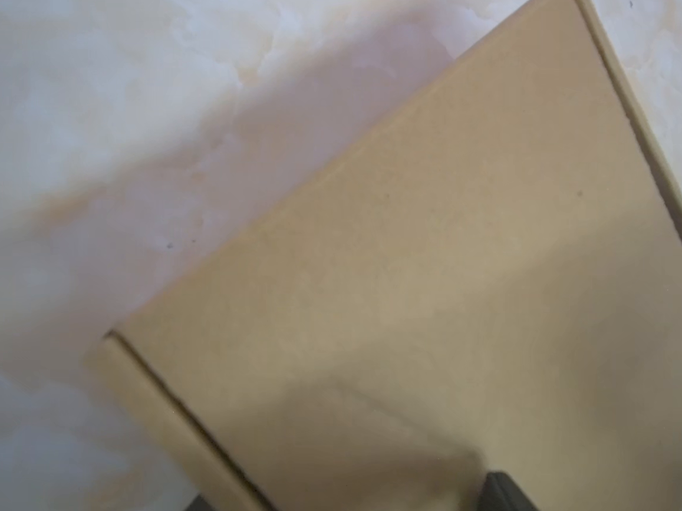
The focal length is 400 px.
my fingertips and the cardboard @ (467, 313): how far apart?
The gap from the gripper tips to the cardboard is around 48mm.

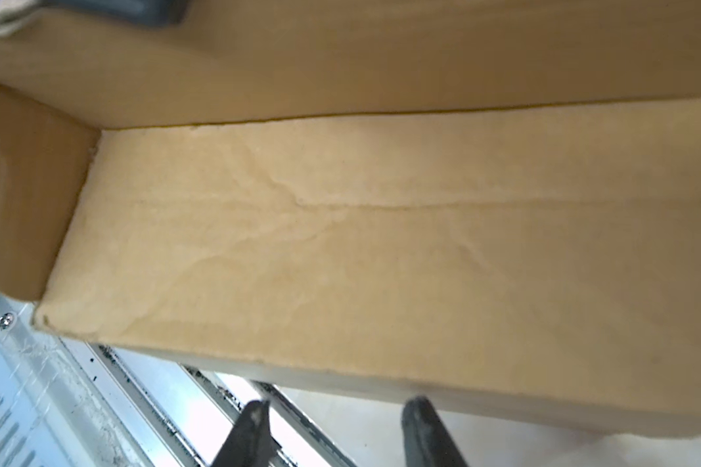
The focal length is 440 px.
my fingertips and the box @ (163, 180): how far apart?
The gap from the gripper tips to the box is around 65mm.

